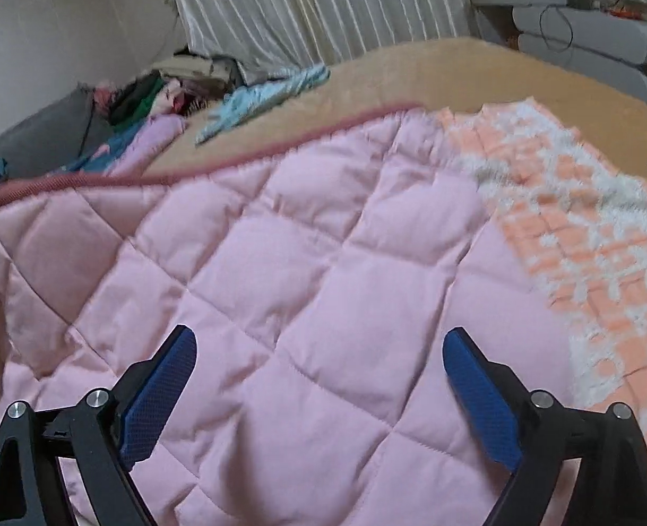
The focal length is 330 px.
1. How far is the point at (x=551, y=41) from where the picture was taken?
about 107.1 cm
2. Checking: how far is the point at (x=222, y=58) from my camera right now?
about 206.8 cm
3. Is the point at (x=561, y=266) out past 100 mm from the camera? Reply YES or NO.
YES
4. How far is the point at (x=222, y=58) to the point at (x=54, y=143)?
about 141.7 cm
